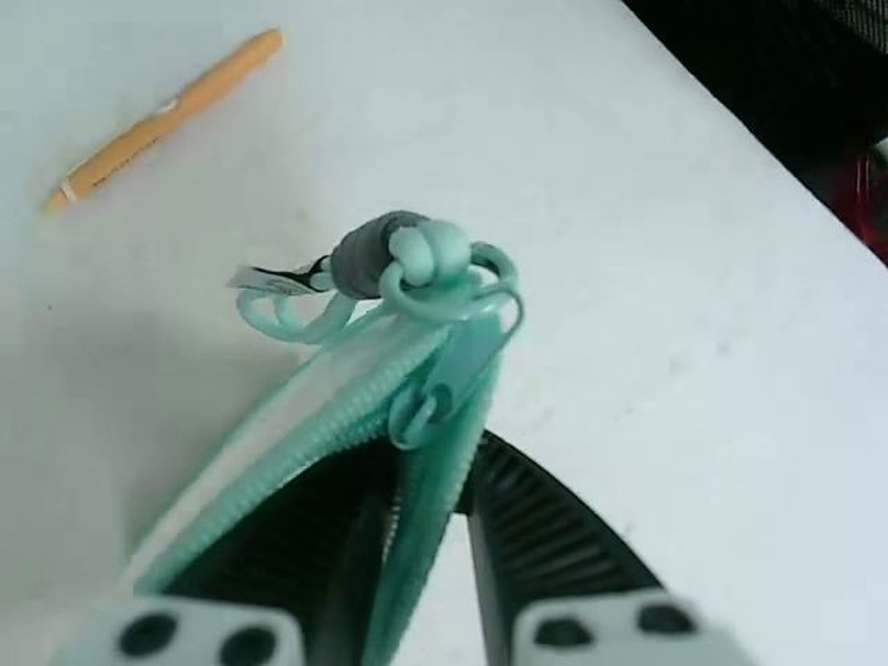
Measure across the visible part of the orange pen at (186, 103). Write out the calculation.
True span ≈ 13.8 cm
Endpoints: (45, 208), (282, 33)
Span in the image = √((282 − 45)² + (208 − 33)²) = 295 px
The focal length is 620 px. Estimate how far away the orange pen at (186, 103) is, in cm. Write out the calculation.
Distance = focal length × true span ÷ span in the image = 620 × 13.8 ÷ 295 = 29.0 cm
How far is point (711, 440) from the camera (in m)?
0.35
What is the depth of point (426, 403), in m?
0.12
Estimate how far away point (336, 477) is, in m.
0.11
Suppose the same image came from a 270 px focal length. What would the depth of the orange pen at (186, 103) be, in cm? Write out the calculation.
Distance = focal length × true span ÷ span in the image = 270 × 13.8 ÷ 295 = 12.6 cm
